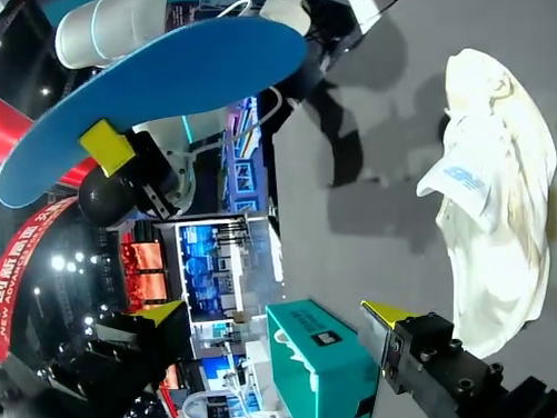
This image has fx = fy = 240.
What's farther from the viewpoint: the spot at x=87, y=188 or the spot at x=338, y=305?
the spot at x=338, y=305
What's farther from the viewpoint: the spot at x=286, y=18 or the spot at x=464, y=131?
the spot at x=286, y=18
What's farther from the viewpoint: the spot at x=319, y=160 or the spot at x=379, y=37?
the spot at x=319, y=160
